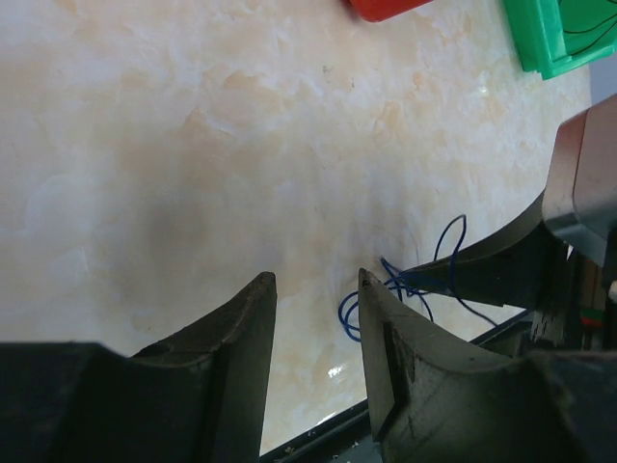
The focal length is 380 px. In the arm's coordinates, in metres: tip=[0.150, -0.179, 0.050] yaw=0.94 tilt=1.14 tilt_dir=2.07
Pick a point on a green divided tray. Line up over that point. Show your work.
Green divided tray: at (560, 36)
Where the gripper would land: (257, 278)
Gap right in the picture ≈ 0.323 m
Gap up in the picture ≈ 0.235 m
Picture right, in the arm's axes = (cos(yaw), sin(yaw)) = (cos(0.94), sin(0.94)) = (0.590, 0.808)
Picture up, in the arm's axes = (-sin(yaw), cos(yaw)) = (-0.808, 0.590)
Move = gap right × picture right + gap up × picture up = 0.323 × (0.590, 0.808) + 0.235 × (-0.808, 0.590) = (0.001, 0.400) m
New position = tip + move = (0.150, -0.179) + (0.001, 0.400) = (0.151, 0.221) m
Length of the move = √(0.001² + 0.400²) = 0.400 m
Lined up to begin with (within 0.02 m)? 0.400 ≥ 0.02, so no
